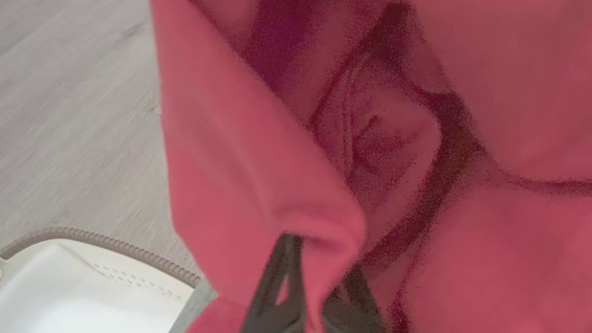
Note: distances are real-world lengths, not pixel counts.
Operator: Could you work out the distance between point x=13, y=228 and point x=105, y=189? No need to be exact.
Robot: Roughly 15 cm.
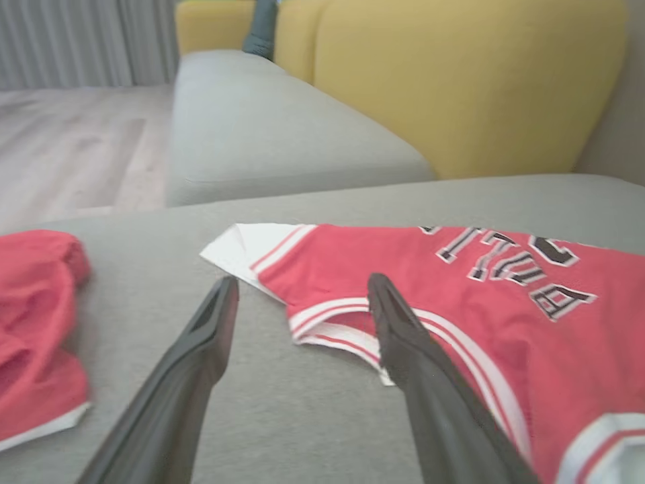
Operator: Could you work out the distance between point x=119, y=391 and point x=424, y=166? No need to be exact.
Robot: Roughly 71 cm.
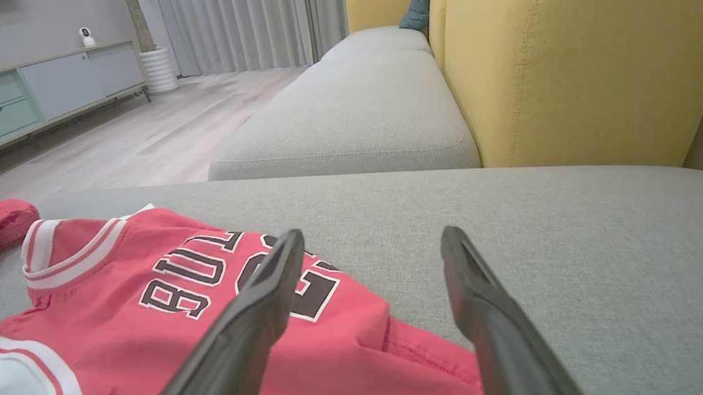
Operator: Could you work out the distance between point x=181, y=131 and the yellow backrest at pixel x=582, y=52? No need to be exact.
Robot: Roughly 219 cm.
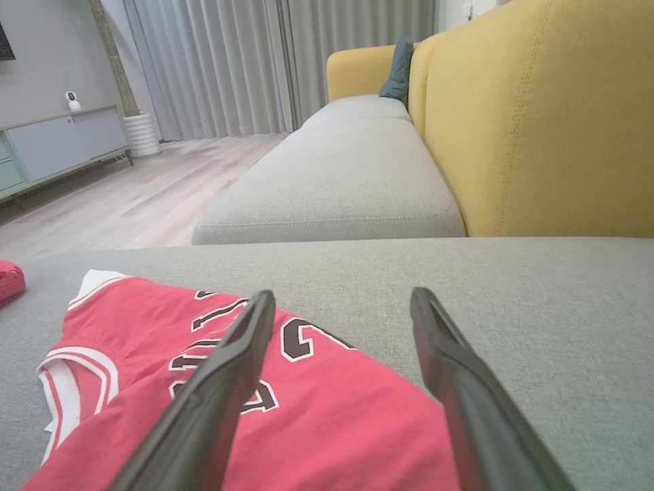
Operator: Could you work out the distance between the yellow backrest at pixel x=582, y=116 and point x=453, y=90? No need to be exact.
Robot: Roughly 47 cm.
